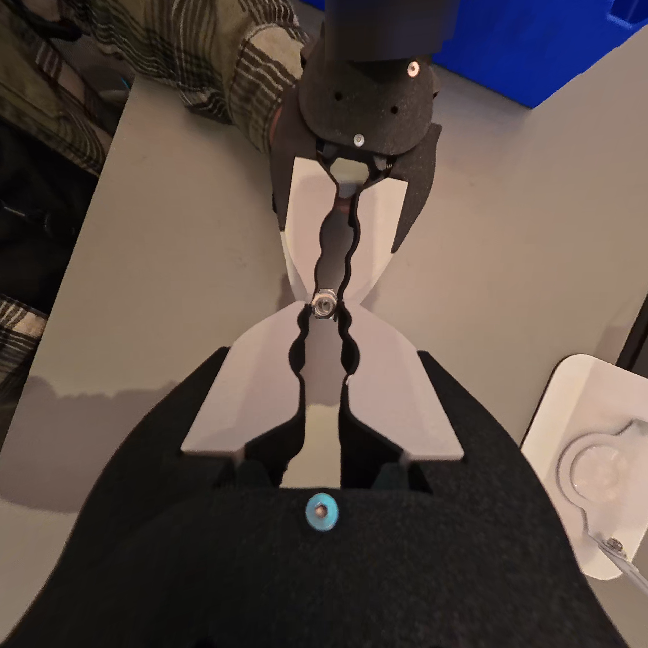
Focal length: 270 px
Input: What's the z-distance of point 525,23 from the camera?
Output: 8.3 inches.
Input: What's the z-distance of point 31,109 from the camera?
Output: 8.9 inches.
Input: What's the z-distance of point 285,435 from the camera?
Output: 2.7 inches.
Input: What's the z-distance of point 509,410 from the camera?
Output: 11.7 inches.
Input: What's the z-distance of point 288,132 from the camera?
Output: 5.8 inches.
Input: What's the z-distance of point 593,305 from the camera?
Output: 11.6 inches.
